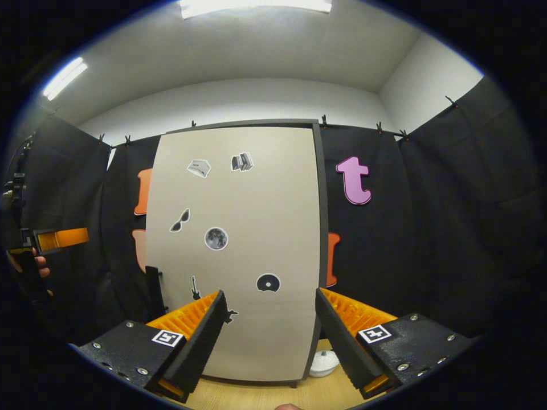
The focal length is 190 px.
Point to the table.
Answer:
(254,396)

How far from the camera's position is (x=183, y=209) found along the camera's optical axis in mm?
321

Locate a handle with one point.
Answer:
(152, 293)

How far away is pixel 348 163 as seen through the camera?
2.763 ft

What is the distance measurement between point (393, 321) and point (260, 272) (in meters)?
0.252

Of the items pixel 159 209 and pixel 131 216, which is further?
pixel 131 216

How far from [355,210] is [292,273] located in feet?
2.082

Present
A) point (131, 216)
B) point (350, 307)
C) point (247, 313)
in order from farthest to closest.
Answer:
point (131, 216), point (247, 313), point (350, 307)

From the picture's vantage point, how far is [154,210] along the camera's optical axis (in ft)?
1.033

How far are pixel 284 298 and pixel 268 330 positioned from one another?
88 mm

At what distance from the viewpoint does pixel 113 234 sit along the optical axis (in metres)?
0.620

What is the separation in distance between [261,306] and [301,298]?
2.86 inches

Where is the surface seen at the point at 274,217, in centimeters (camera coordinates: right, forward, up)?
(0.2, 31.5, -2.5)

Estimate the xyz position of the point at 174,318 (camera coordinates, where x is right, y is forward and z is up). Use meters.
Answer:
(-0.064, 0.084, -0.084)

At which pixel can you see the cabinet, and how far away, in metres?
[243, 251], 0.302 metres

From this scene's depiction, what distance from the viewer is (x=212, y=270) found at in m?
0.296

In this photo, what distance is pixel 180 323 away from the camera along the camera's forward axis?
3.21 inches

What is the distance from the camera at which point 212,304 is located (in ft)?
0.373

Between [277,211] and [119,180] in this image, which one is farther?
[119,180]

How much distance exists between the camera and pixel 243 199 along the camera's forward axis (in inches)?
12.74
